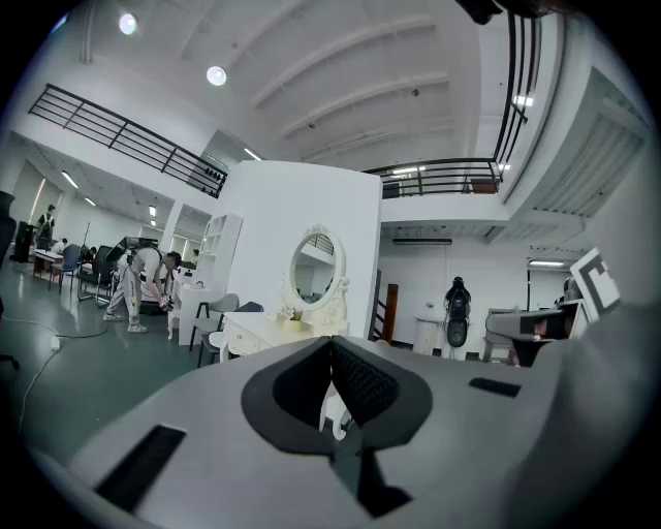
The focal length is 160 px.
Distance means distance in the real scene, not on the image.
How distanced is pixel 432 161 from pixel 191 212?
18.683ft

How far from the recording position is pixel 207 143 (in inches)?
118.43

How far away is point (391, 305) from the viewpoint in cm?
226.5

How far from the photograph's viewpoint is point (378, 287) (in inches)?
46.98

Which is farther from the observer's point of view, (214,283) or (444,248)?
(444,248)

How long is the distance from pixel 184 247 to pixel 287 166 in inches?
156.72

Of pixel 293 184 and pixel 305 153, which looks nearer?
pixel 293 184

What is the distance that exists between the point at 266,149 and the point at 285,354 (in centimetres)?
622.6

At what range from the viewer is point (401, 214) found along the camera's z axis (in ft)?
8.462

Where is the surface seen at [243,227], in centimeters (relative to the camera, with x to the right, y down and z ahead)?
(-124.4, -50.6, 209.2)

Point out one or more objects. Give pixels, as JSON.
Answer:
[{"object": "black balcony railing", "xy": [124, 134]}]

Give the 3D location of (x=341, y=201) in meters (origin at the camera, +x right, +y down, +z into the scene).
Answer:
(0.109, -0.516, 1.279)

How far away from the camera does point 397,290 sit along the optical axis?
231.9 centimetres

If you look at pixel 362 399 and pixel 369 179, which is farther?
pixel 369 179

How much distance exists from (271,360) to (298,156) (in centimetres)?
703.0

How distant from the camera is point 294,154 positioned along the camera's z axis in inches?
212.44

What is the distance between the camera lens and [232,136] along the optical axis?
3.526 metres

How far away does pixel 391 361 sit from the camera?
70 millimetres
